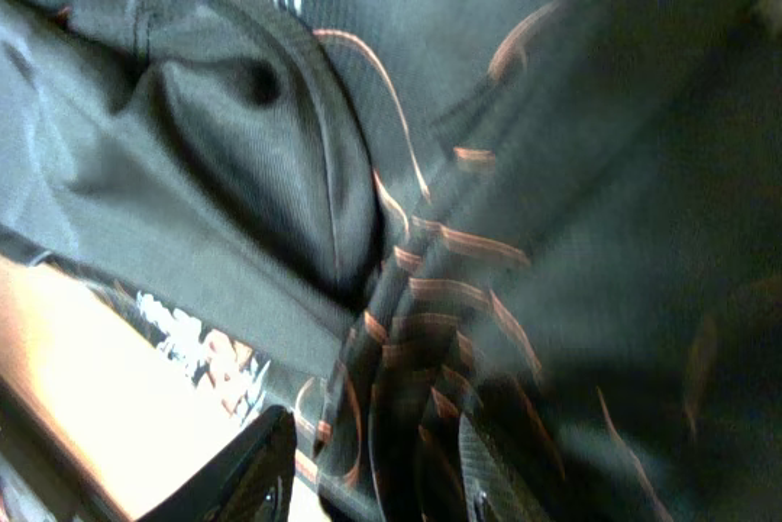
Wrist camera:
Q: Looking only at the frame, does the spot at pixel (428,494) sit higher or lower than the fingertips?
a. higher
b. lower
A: b
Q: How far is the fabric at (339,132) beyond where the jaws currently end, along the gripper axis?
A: 1.7 centimeters.
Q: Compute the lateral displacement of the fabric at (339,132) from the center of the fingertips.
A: Left by 0.7 centimeters.
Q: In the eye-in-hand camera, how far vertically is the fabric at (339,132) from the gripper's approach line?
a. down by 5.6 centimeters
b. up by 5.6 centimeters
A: b
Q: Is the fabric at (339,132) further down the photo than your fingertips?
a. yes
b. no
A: b
